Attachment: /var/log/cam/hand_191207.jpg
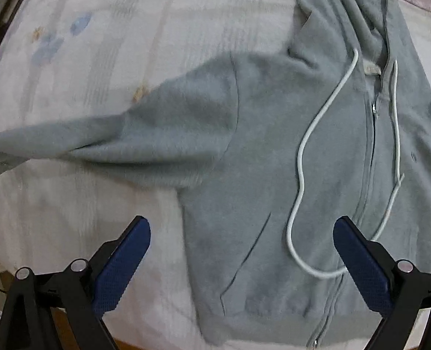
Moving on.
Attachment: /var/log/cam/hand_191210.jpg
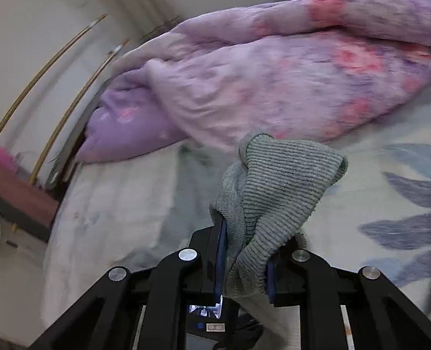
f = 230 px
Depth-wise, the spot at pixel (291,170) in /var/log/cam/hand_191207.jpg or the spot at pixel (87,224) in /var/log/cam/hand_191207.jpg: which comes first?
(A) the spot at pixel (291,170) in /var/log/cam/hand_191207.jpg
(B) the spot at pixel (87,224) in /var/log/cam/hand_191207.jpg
A
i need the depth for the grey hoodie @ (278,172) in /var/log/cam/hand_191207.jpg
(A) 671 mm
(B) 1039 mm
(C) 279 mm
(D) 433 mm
C
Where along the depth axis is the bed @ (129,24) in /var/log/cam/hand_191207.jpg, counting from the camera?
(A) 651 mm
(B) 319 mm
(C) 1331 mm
B
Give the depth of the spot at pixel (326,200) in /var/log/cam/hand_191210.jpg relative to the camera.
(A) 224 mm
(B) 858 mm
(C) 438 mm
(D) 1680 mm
C
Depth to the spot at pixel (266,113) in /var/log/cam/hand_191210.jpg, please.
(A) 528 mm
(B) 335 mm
A
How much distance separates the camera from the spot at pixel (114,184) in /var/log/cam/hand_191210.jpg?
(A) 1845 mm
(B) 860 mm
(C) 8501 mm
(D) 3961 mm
B
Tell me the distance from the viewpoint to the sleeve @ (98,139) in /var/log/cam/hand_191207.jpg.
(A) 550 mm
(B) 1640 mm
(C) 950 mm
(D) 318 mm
D
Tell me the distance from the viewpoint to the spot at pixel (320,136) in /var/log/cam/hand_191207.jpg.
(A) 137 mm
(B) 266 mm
B
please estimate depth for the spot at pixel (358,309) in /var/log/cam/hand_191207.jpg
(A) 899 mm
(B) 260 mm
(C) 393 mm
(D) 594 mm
B
